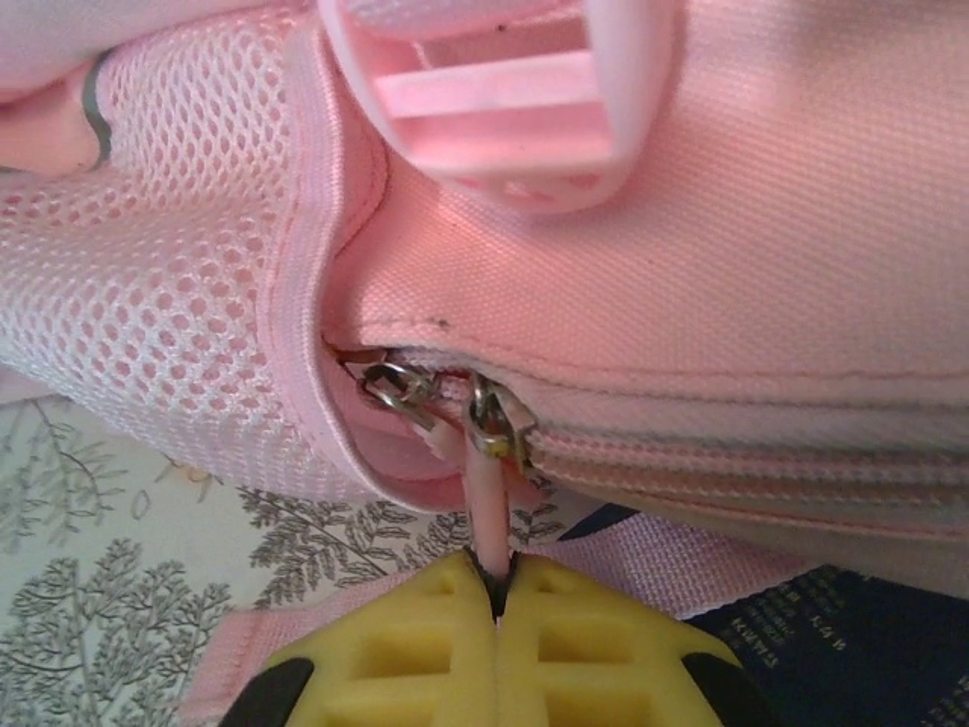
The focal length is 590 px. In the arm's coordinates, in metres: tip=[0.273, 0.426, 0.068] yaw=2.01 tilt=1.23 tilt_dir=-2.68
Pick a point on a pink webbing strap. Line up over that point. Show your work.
Pink webbing strap: pixel (685, 571)
Spot straight below the gripper: (496, 588)
Offset right in the image: about 0.037 m
Offset up in the image: about 0.013 m
Image right, in the arm's axes = (cos(yaw), sin(yaw)) = (cos(2.01), sin(2.01)) = (-0.425, 0.905)
Image up, in the arm's axes = (-sin(yaw), cos(yaw)) = (-0.905, -0.425)
Move = offset right * image right + offset up * image up = 0.037 * (-0.425, 0.905) + 0.013 * (-0.905, -0.425) = (-0.027, 0.028) m
Goal = tip + move = (0.273, 0.426) + (-0.027, 0.028) = (0.246, 0.454) m
Distance to move = sqrt((-0.027)^2 + 0.028^2) = 0.039 m
Lined up before the move (within 0.02 m)? 0.039 >= 0.02, so no
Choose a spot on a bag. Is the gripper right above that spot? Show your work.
Bag: pixel (721, 347)
Spot straight below the gripper: (496, 588)
Offset right in the image: about 0.028 m
Offset up in the image: about 0.007 m
Image right, in the arm's axes = (cos(yaw), sin(yaw)) = (cos(2.01), sin(2.01)) = (-0.425, 0.905)
Image up, in the arm's axes = (-sin(yaw), cos(yaw)) = (-0.905, -0.425)
Move = offset right * image right + offset up * image up = 0.028 * (-0.425, 0.905) + 0.007 * (-0.905, -0.425) = (-0.018, 0.022) m
Goal = tip + move = (0.273, 0.426) + (-0.018, 0.022) = (0.255, 0.448) m
Distance to move = sqrt((-0.018)^2 + 0.022^2) = 0.028 m
Lined up (within 0.02 m)? 0.028 >= 0.02, so no
